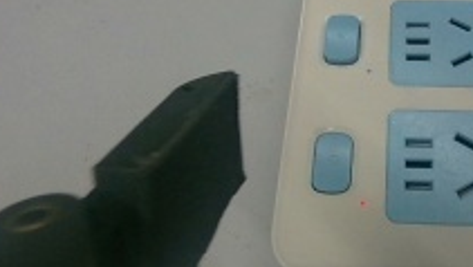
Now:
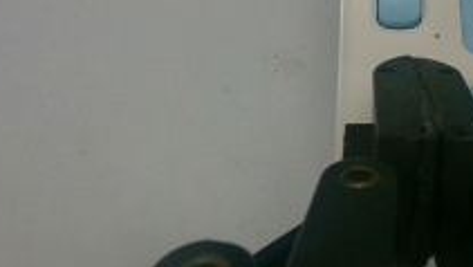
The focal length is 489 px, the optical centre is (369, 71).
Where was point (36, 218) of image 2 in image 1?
hidden
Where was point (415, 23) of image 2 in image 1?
[353, 61]
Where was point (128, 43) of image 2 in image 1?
[130, 72]
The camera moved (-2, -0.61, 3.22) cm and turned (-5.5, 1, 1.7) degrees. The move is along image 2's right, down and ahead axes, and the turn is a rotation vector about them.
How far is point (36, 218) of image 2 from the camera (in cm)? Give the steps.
Match in image 1: hidden, so can't triangulate
Depth by eye ≈ 13.8 cm
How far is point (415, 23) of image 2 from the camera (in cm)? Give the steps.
Match in image 1: (353, 61)
Lens distortion: small
Corrected for the turn = (353, 61) rotated by (5.5, -1, -1.7) degrees = (343, 14)
Disparity in x = 343 - 415 = -72 px
Pixels from centre = 343 - 369 = -26 px
Depth = (focal length × move right - pixels from centre × move ahead) / disparity = (489 × (-2) - (-26) × 3.22) / (-72) = (-978 - (-83.72)) / (-72) = -894.28 / (-72) = 12.4 cm
